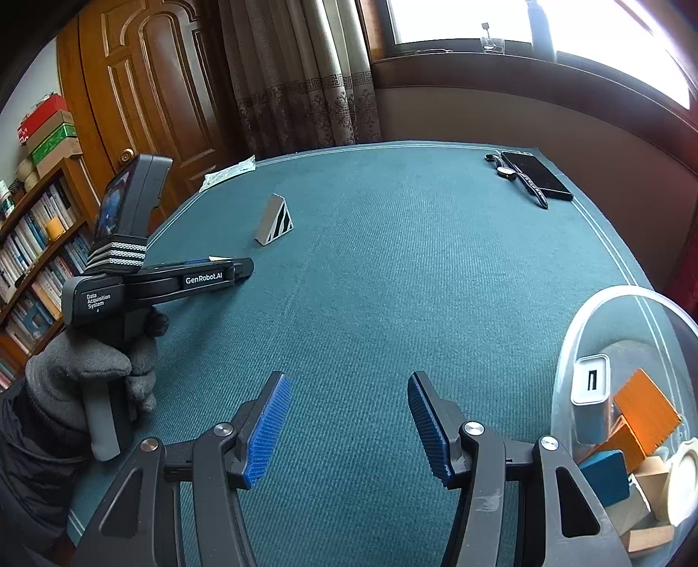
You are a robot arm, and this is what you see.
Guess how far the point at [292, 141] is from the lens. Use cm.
90.2 centimeters
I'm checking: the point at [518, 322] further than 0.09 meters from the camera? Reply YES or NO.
YES
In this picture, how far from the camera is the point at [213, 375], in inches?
7.2 inches
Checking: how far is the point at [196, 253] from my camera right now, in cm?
31.6 centimeters
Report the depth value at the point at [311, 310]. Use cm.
21.0 centimeters
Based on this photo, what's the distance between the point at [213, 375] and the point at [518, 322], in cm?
23.0 centimeters
